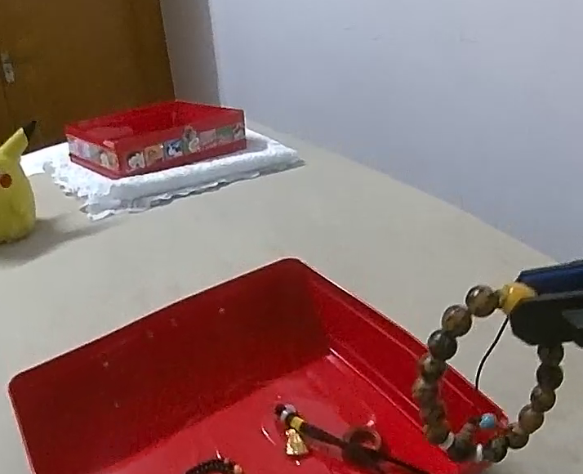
Question: Report the depth value at the surface at (469, 114). Answer in meters.
Answer: 1.24m

Question: Looking at this photo, what's the depth of the surface at (387, 14), in meters?
Answer: 1.35m

Question: Which one is less deep in the scene, the surface at (143, 69) or the surface at (352, 63)?
Answer: the surface at (352, 63)

Question: What is the depth value of the surface at (270, 190), in meters?
Answer: 0.74m

Question: Give me the depth of the surface at (437, 389). Answer in meters.
Answer: 0.18m

